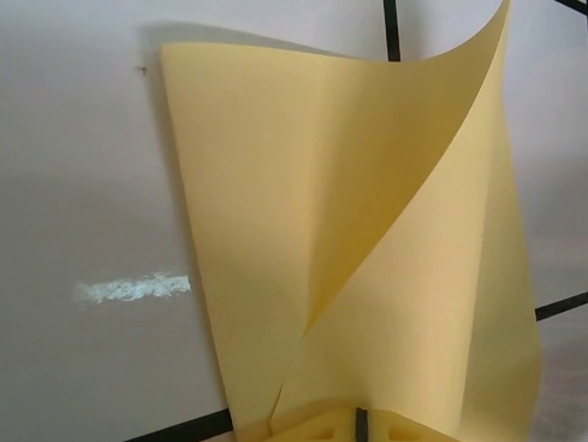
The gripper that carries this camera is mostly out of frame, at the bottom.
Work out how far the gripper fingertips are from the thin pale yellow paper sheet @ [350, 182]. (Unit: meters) That's about 0.05 meters.
